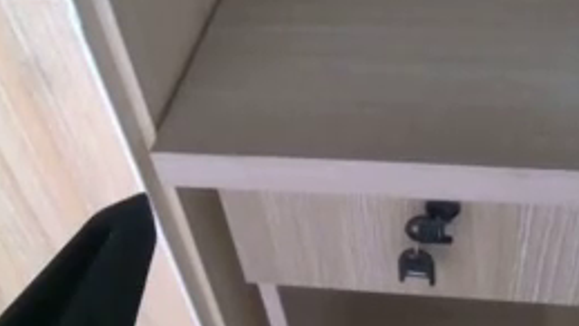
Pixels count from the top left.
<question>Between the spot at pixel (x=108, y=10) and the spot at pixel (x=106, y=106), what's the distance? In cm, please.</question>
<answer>5.5</answer>
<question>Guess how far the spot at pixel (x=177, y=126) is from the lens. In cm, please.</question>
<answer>47.0</answer>
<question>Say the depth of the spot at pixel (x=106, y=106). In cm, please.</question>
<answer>43.5</answer>
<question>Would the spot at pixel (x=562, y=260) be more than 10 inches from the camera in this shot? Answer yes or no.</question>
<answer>yes</answer>
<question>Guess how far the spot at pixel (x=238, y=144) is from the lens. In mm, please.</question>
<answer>451</answer>
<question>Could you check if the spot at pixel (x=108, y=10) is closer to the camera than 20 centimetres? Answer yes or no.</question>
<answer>no</answer>
